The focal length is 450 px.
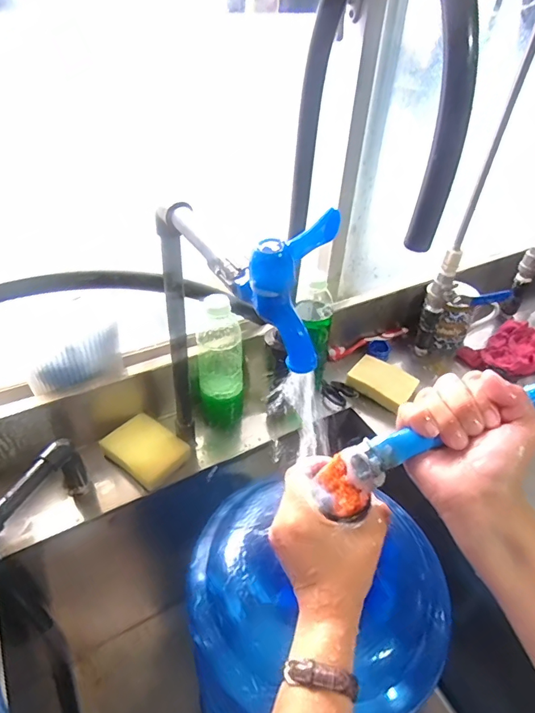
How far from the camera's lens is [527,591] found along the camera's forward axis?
0.986 feet

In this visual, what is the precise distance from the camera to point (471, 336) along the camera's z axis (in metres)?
0.96

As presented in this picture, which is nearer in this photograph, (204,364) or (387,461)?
(387,461)

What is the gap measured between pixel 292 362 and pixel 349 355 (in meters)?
0.53

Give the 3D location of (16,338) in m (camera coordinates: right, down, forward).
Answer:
(-0.386, -0.028, 0.699)

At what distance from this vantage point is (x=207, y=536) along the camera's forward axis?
1.559ft

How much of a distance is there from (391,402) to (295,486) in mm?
385

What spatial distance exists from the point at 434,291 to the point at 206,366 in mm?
396

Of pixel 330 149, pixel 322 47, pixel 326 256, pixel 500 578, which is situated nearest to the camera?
pixel 500 578

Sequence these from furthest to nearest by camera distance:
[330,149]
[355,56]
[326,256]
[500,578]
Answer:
1. [326,256]
2. [330,149]
3. [355,56]
4. [500,578]

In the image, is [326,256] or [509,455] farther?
[326,256]

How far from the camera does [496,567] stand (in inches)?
12.10

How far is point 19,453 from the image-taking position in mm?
594

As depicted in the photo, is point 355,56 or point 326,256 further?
point 326,256

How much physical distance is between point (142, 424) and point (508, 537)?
0.48 metres

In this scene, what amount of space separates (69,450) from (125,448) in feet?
0.29

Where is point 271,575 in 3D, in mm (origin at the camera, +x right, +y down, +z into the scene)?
(3, 198, 411)

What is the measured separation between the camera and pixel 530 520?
0.31 m

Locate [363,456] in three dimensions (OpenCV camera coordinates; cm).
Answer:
(7.3, 7.5, 34.3)

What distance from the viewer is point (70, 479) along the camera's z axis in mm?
563

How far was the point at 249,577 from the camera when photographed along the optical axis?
41.1 cm

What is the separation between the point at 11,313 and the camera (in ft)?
2.26

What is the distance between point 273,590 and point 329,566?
0.291ft
